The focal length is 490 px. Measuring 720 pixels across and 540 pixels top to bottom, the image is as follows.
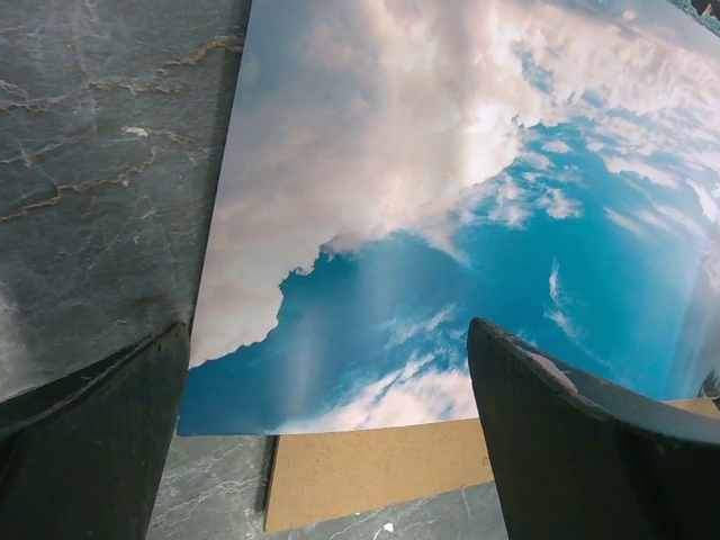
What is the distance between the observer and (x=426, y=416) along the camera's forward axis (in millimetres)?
209

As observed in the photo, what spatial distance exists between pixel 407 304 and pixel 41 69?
134 millimetres

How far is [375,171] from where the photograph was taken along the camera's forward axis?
0.526ft

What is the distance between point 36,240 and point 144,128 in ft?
0.132

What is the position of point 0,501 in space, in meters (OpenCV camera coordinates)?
(-0.049, 0.031, 0.062)

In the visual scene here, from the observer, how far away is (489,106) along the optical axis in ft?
0.574

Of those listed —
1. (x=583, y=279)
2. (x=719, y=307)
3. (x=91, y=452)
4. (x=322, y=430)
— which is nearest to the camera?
(x=91, y=452)

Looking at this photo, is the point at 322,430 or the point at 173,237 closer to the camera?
the point at 173,237

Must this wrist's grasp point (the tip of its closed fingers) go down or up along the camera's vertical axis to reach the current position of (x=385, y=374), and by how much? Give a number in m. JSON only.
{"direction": "down", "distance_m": 0.021}

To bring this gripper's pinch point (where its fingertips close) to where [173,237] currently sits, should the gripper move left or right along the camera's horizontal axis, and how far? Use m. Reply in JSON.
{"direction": "left", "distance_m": 0.043}

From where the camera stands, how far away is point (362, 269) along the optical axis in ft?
0.557

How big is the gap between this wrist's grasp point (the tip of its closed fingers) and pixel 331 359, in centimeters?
2.9

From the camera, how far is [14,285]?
4.78 inches

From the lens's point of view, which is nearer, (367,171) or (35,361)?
(35,361)

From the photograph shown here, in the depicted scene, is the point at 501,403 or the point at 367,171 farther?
the point at 367,171

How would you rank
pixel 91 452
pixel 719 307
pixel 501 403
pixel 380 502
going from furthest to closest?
pixel 719 307, pixel 380 502, pixel 501 403, pixel 91 452

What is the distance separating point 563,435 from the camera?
9.0 centimetres

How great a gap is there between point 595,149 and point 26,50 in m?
0.204

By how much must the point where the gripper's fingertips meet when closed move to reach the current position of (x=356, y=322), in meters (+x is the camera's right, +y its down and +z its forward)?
(0.009, 0.000, 0.026)

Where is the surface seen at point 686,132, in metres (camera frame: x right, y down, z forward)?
(0.154, -0.065, 0.238)

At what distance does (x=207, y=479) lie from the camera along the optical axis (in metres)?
0.170

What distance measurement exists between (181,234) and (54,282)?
3.6cm

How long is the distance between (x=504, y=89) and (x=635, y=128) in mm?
81

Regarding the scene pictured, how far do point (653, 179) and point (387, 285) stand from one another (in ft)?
0.490

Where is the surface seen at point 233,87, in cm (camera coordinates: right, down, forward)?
(-3.5, -5.1, 13.3)

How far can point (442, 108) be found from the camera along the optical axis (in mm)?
166

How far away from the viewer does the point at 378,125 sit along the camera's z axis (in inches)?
6.14
